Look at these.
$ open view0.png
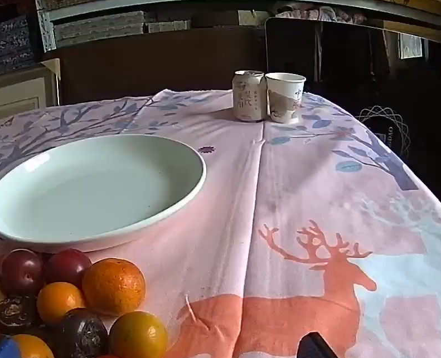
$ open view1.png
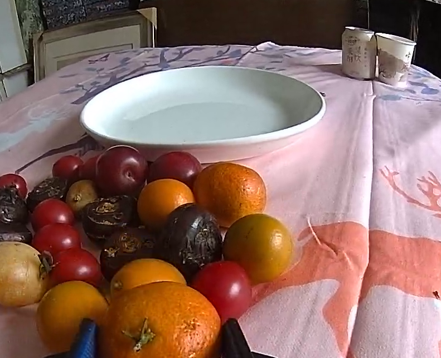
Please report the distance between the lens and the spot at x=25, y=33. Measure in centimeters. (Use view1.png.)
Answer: 145.3
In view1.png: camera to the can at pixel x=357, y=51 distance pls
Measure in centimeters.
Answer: 54.3
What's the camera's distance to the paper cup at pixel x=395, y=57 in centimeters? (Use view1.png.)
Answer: 51.0
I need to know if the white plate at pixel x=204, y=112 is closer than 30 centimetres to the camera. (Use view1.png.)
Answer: no
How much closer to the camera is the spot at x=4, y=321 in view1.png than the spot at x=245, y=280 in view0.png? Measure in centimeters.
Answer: 11.9
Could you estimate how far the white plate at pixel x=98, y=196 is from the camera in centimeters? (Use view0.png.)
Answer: 38.8
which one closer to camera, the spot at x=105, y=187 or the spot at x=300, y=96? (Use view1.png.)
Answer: spot at x=105, y=187
